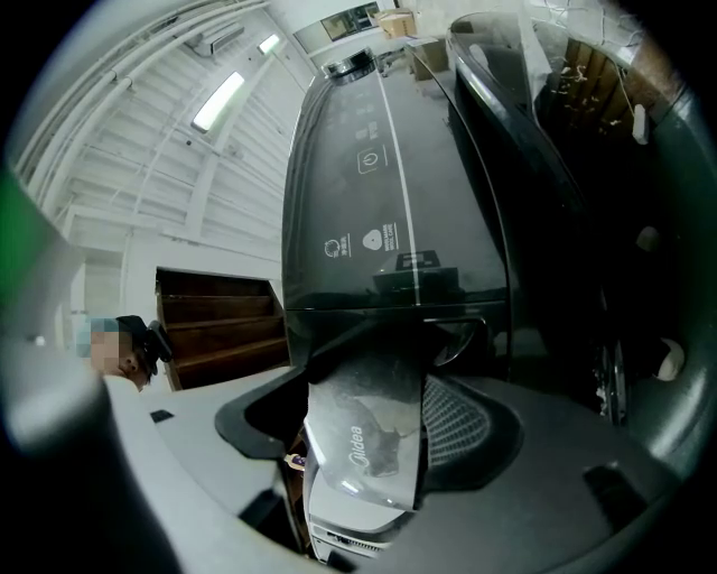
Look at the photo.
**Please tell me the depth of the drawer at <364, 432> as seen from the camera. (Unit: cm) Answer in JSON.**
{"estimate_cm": 8.6}

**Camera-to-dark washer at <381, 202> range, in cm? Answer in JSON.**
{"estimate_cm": 8.3}

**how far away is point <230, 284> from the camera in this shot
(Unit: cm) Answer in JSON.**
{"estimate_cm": 152.3}

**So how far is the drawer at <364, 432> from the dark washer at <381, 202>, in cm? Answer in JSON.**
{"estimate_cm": 13.4}

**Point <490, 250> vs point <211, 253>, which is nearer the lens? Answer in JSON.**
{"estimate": "point <490, 250>"}

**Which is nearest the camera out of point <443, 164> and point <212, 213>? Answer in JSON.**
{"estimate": "point <443, 164>"}

